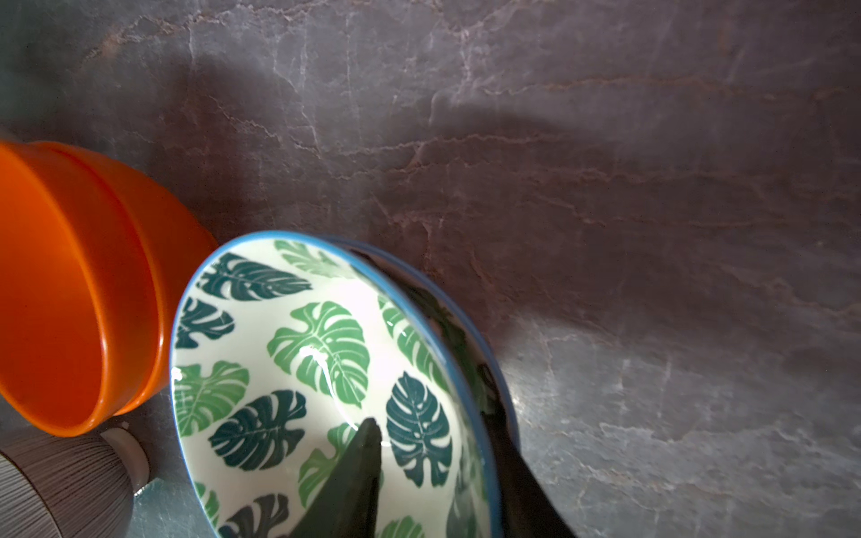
Input: How far ahead of your fingertips is the leaf-patterned bowl located at x=306, y=346, counting only the way the gripper faces? Tell me briefly.
Output: Roughly 4.4 cm.
Input: With respect to the gripper, is the leaf-patterned bowl located at x=306, y=346 located on the left or on the right? Tell me briefly.
Output: left
